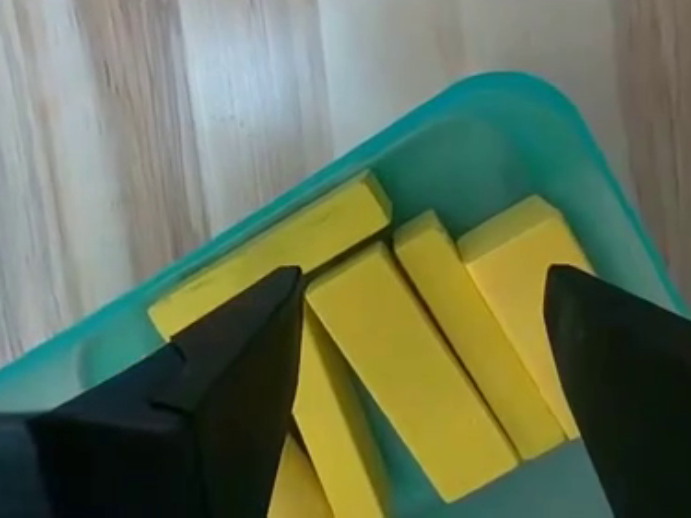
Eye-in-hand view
Is the teal tray seen at (x=513, y=131) within 5 cm of the gripper's line of approach?
[A] Yes
[B] No
Answer: [A]
What's the forward offset of the teal tray seen at (x=513, y=131) from the fingertips along the tool axis?
[A] 1.9 cm
[B] 8.6 cm
[C] 4.0 cm
[D] 18.5 cm
Answer: [B]
